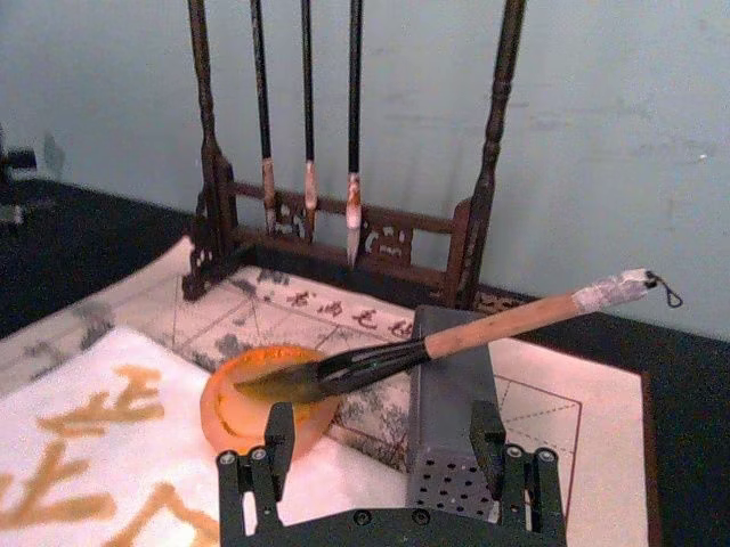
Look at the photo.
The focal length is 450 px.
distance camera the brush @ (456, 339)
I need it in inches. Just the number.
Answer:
9.7
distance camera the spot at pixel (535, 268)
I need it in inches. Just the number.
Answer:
17.8
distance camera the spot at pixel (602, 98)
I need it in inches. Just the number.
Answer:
14.4
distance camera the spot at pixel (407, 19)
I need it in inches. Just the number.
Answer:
16.1
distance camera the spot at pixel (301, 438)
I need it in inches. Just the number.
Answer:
11.0
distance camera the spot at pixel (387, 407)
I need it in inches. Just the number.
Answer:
12.4
